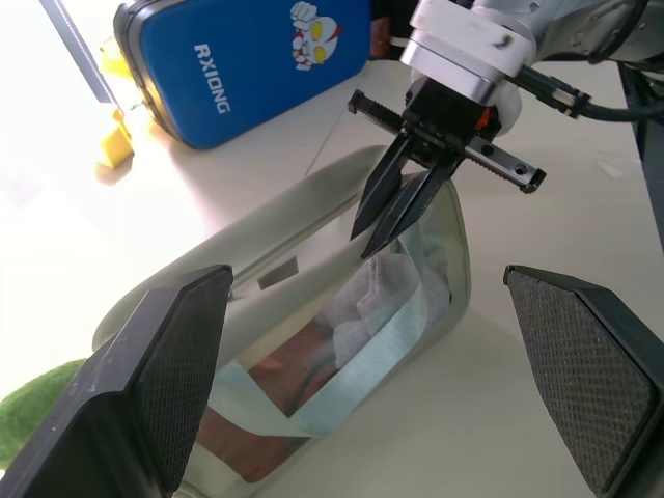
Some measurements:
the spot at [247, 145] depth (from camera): 0.579 m
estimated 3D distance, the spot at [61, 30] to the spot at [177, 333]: 0.971 m
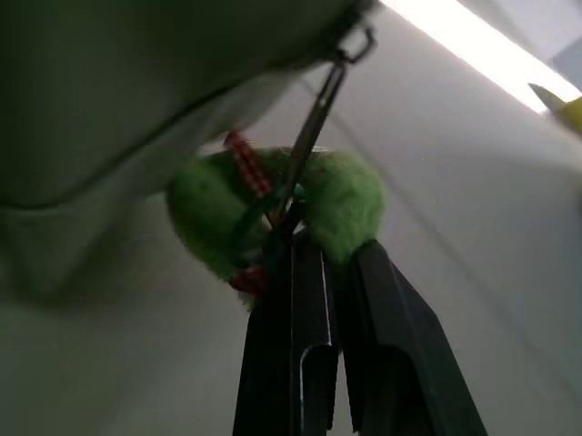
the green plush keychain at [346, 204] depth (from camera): 0.078 m
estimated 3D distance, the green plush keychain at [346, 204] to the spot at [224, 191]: 0.033 m
